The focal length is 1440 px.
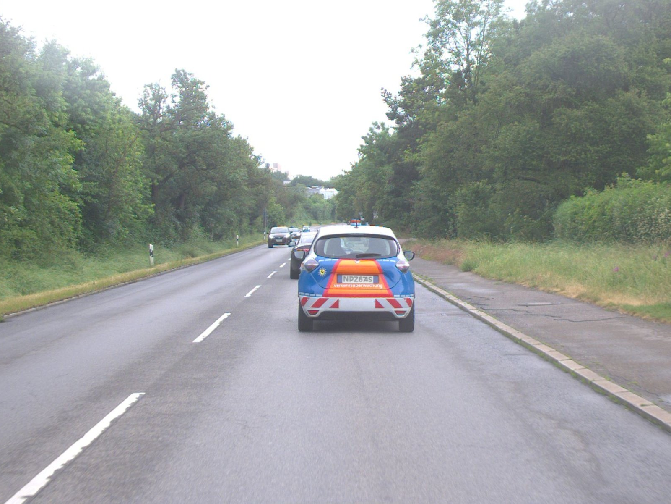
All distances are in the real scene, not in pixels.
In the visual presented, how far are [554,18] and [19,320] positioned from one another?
39649mm

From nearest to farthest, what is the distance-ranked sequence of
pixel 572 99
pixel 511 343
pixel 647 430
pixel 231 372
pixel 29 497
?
1. pixel 29 497
2. pixel 647 430
3. pixel 231 372
4. pixel 511 343
5. pixel 572 99

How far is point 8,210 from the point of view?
44079mm

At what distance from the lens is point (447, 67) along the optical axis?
75.5 m

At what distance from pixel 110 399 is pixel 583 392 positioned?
14.1 feet

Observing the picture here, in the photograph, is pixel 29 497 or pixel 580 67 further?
pixel 580 67

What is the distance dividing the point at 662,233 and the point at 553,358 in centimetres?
2097

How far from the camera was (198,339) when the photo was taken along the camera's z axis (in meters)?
19.5

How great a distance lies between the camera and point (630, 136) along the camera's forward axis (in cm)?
4967

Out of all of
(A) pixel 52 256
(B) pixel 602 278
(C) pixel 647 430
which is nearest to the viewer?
(C) pixel 647 430

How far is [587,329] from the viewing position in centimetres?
1996

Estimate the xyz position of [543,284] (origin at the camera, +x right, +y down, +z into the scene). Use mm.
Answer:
(4729, 723, 32614)

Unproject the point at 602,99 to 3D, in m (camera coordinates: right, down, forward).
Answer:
(9.34, -5.30, 50.25)

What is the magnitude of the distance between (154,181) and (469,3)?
62.4ft

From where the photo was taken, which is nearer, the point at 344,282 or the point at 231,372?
the point at 231,372

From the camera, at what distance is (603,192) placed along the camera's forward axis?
44.6m

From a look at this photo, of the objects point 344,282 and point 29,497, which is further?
point 344,282

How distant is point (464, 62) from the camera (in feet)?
252

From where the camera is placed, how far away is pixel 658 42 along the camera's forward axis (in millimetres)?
52381

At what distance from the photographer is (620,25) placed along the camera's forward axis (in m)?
53.8

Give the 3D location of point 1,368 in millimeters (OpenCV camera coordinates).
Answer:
(-3810, 1319, 16414)

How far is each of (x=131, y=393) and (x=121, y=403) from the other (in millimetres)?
588

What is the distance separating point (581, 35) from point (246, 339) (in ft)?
126
